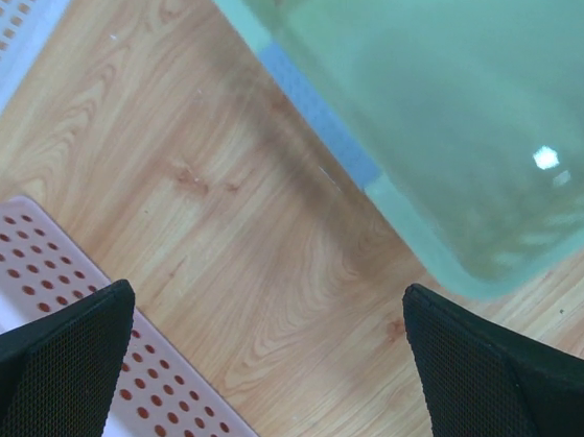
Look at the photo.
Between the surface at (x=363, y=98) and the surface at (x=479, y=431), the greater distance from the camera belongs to the surface at (x=363, y=98).
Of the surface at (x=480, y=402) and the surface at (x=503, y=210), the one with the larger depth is the surface at (x=503, y=210).
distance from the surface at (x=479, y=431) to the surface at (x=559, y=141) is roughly 0.22 m
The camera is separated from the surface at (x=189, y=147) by 0.31 m.
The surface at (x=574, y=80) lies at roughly 0.26 m from the camera.
